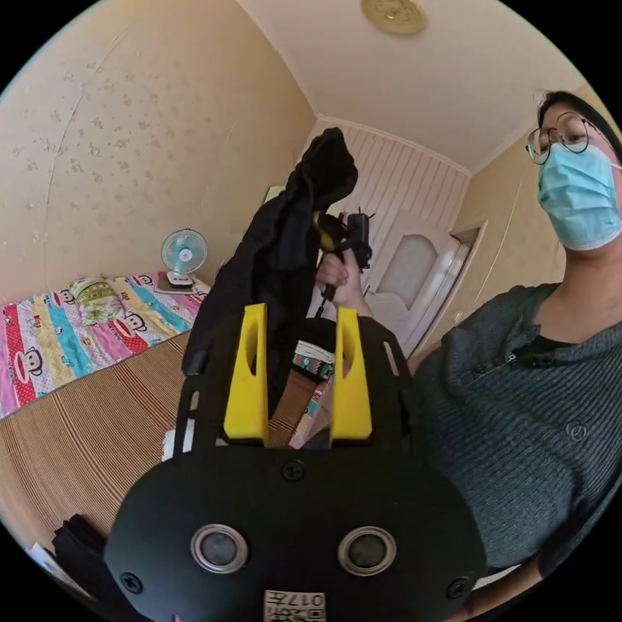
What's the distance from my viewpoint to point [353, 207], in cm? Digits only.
258
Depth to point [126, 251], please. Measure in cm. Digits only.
113
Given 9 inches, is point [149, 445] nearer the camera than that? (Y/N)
N
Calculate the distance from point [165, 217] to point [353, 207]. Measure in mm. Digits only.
2278
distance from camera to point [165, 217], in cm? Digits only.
132
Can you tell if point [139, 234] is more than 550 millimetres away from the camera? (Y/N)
Y
